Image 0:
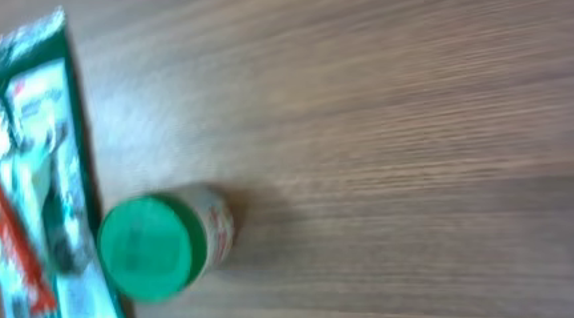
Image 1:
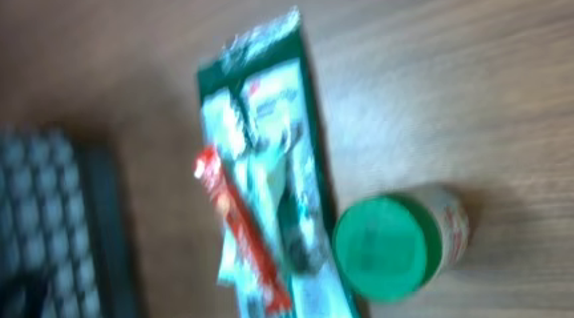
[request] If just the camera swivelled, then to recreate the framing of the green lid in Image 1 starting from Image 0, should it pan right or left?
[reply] left
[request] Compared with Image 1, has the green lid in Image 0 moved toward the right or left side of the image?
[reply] left
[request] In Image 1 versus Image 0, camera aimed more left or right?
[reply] left
